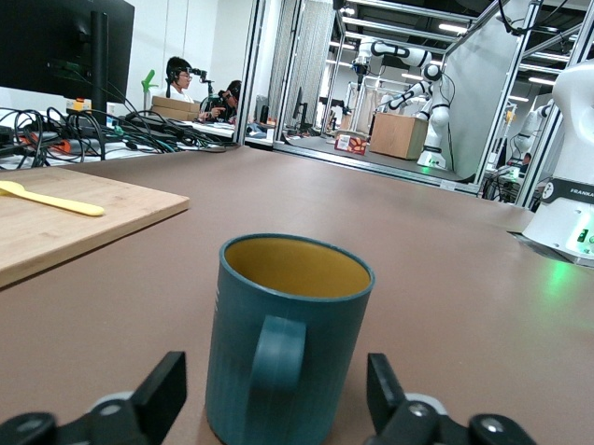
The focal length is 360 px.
[request] Report the depth value at the cup at 289,340. [inches]
[reply] ~5.8 in.
[request] Distance to the spot at 190,163 exceeds distance to the spot at 224,246 by how much? [inches]
[reply] ~29.7 in.
[request] Judge whether the spot at 379,334 lies more than 24 in away from the camera.
[reply] No.
[request] Distance of the spot at 498,398 from camera < 24 in?
[reply] Yes.
[request] Nearer to camera: the spot at 351,350, or the spot at 99,340?
[reply] The spot at 351,350.
